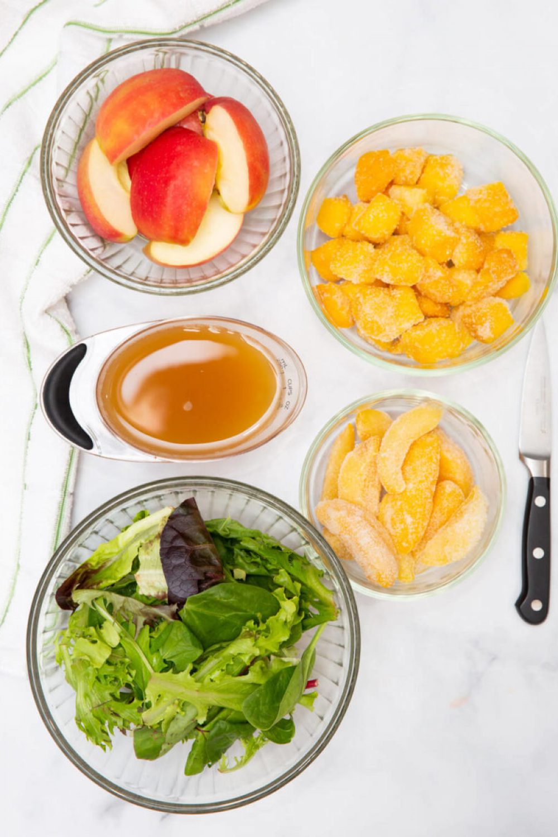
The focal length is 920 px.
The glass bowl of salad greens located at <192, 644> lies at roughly 53.4 centimeters from the camera.
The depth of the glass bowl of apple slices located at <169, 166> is 56.2 centimeters.
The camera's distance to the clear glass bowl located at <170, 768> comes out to 60.6 centimeters.
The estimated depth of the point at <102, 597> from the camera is 56.2 centimeters.
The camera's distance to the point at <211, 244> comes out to 59.8 centimeters.
